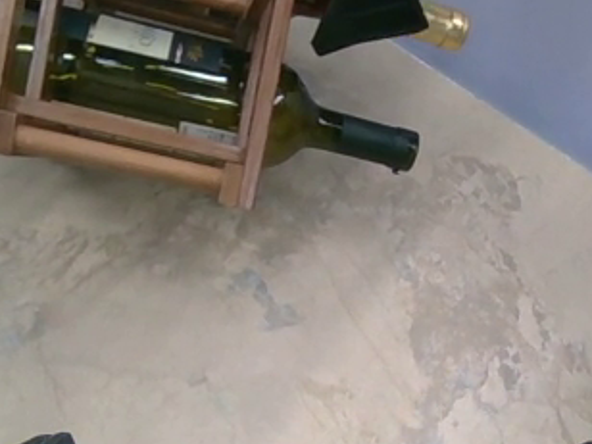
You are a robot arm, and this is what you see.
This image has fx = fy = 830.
> What's the additional depth of the surface at (529, 110) compared with the surface at (225, 429)?
A) 0.613 m
B) 0.342 m
B
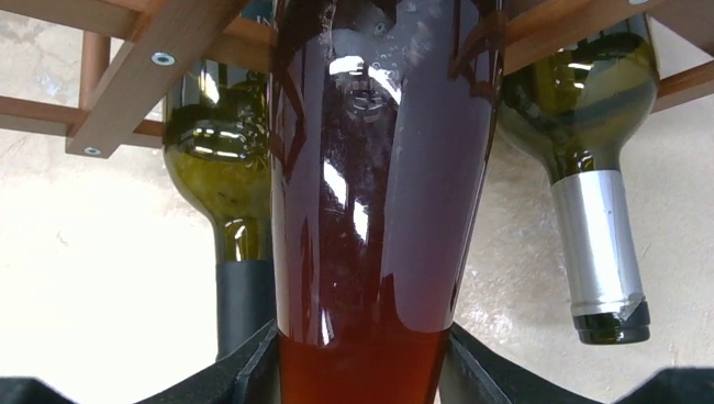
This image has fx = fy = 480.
> What's the additional depth of the surface at (533, 359) compared with the surface at (299, 113)?
A) 0.156 m
B) 0.221 m
A
